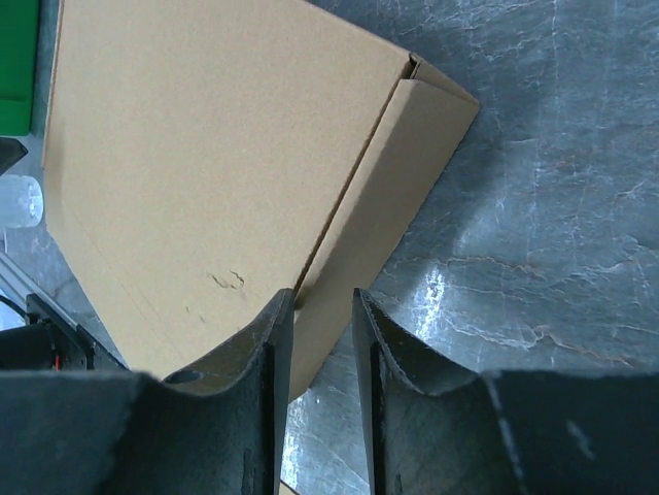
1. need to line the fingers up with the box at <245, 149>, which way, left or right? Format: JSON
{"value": "left"}
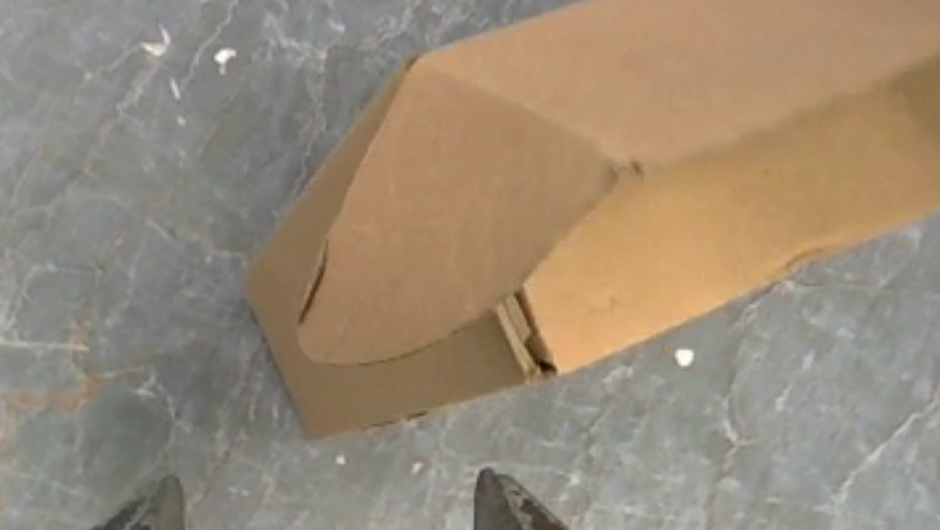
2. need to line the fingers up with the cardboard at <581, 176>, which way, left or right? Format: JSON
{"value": "right"}
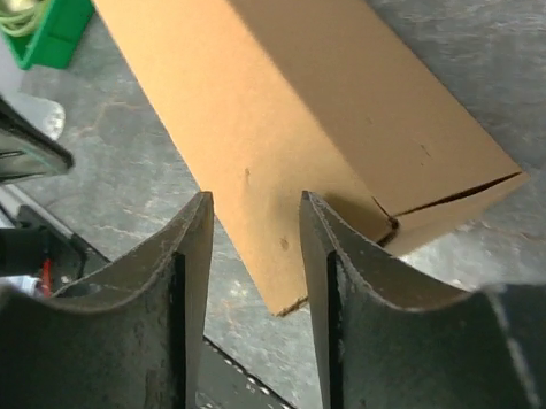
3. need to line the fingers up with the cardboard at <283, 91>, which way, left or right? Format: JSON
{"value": "right"}
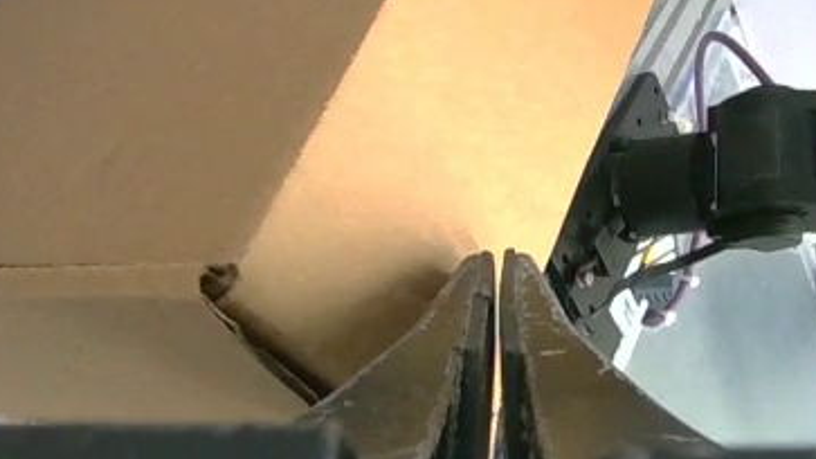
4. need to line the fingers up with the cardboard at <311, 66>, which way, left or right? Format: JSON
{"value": "left"}
